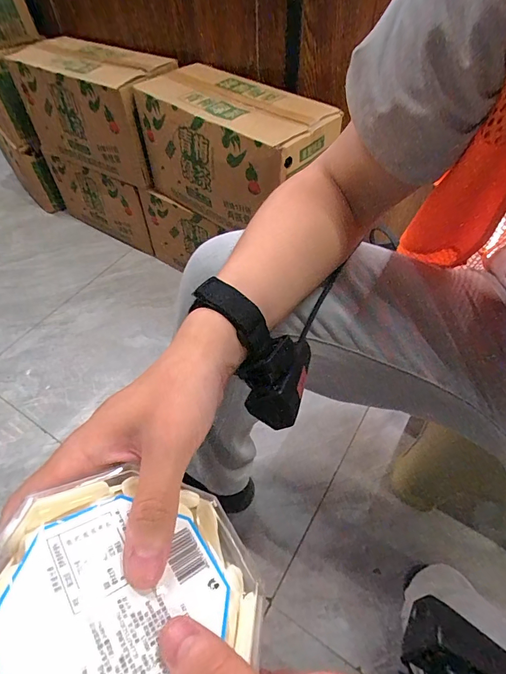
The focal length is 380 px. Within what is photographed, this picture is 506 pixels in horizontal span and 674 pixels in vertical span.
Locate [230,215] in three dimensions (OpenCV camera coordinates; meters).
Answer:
(-0.046, -0.242, 0.766)

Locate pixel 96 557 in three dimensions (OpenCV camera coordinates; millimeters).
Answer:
(-68, 96, 168)

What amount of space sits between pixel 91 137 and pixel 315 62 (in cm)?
52.3

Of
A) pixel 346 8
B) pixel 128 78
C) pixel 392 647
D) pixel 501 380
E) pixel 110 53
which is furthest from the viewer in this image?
pixel 110 53

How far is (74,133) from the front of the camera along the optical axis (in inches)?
36.31

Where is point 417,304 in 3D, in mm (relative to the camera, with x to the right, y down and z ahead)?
(172, -34, 399)

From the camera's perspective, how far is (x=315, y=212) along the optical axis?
32.2 cm

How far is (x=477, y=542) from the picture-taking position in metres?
0.642

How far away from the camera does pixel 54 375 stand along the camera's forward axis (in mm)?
878

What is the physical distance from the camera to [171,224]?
0.942m

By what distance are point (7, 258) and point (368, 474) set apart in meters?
1.142

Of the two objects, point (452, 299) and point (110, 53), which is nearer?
point (452, 299)

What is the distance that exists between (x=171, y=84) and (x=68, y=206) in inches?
26.28

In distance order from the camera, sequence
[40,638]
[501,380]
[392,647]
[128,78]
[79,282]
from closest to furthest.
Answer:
[40,638], [501,380], [392,647], [128,78], [79,282]

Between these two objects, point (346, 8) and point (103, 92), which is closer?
point (346, 8)

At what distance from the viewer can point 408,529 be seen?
0.661m

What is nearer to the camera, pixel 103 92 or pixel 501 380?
pixel 501 380

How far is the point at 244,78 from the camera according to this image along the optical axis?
2.468 feet

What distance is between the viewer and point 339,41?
68.2 cm

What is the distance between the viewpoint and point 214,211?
79.1 cm

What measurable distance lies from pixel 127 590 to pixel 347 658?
56.1cm

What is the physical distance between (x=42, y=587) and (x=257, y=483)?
0.585 metres

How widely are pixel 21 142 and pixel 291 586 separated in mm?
1320
